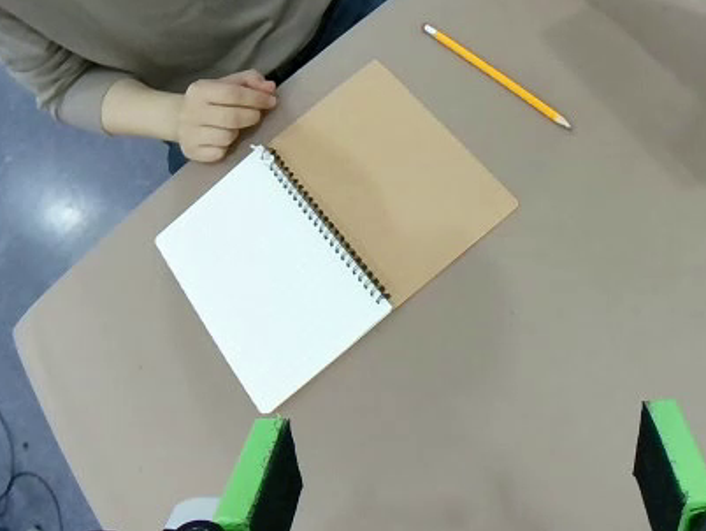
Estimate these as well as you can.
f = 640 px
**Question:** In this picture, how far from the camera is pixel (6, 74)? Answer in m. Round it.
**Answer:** 2.04

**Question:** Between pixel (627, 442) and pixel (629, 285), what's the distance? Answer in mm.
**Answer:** 124

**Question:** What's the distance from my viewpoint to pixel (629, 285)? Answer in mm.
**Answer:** 471

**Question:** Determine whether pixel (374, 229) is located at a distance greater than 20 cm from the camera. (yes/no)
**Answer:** Yes

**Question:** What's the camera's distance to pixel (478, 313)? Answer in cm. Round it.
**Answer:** 50

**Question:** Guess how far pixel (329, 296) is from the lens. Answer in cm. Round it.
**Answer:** 54

